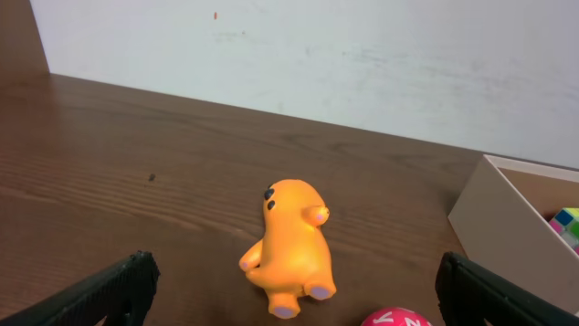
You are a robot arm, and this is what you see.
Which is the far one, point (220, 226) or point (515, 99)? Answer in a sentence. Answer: For point (220, 226) versus point (515, 99), the deeper object is point (515, 99).
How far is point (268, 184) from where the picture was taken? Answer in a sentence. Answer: Seen from the camera, point (268, 184) lies at a depth of 40.6 centimeters.
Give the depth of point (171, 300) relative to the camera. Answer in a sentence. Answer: The depth of point (171, 300) is 24.9 centimeters.
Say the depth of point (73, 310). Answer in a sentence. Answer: Point (73, 310) appears at a camera distance of 6.3 centimeters.
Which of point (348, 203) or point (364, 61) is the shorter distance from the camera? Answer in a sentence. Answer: In this photo, of point (348, 203) and point (364, 61), the one closer to the camera is point (348, 203).
